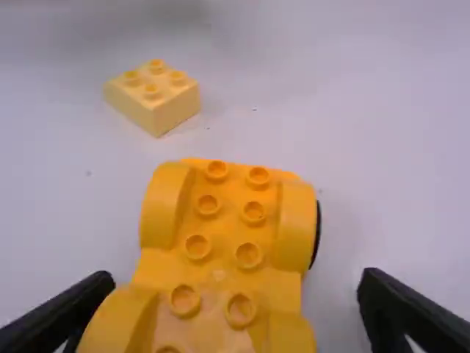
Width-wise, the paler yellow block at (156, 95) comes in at 1.6 inches.
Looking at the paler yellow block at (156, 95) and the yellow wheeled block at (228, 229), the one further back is the paler yellow block.
